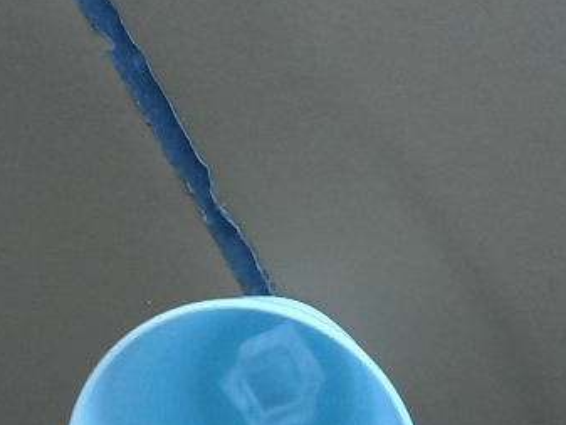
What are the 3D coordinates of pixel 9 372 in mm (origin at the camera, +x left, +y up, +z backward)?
(91, -53, -248)

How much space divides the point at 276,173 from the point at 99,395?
9.8cm

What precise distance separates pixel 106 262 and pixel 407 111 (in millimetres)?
104

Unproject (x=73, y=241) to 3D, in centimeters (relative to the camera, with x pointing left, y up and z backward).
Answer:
(6.8, -0.9, -24.6)

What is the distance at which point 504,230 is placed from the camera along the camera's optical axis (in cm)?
23.7

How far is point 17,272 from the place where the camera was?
24.7 cm

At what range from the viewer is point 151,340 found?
17.2 cm

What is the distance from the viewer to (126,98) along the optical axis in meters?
0.24

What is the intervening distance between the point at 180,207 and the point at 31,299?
5.9 cm

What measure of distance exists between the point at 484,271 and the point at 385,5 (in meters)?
0.08

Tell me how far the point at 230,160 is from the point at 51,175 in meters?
0.06

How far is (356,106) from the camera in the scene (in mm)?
240

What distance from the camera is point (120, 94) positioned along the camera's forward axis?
24.4cm

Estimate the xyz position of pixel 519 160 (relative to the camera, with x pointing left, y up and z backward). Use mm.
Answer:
(-69, 15, -237)

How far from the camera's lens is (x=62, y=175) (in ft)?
0.81

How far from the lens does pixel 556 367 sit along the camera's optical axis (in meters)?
0.24

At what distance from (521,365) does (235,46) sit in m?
0.13

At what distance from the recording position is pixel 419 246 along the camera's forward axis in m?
0.24
